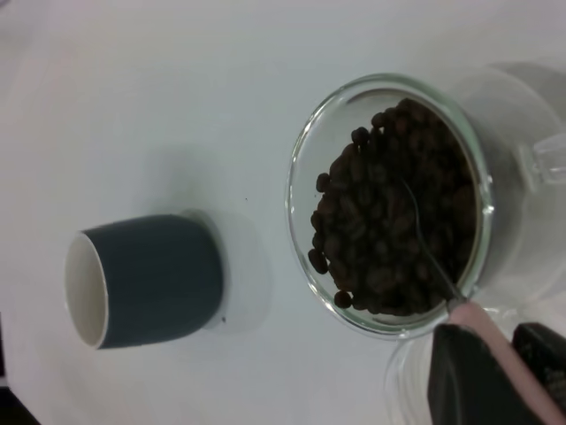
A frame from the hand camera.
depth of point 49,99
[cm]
Estimated at 63.3 cm.

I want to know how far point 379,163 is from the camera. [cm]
Depth: 19.1 cm.

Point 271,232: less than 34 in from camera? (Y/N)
Y.

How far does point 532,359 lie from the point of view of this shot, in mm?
The camera is 116 mm from point 532,359.

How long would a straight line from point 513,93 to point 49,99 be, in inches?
21.8 in or so.

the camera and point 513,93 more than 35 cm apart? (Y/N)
N.

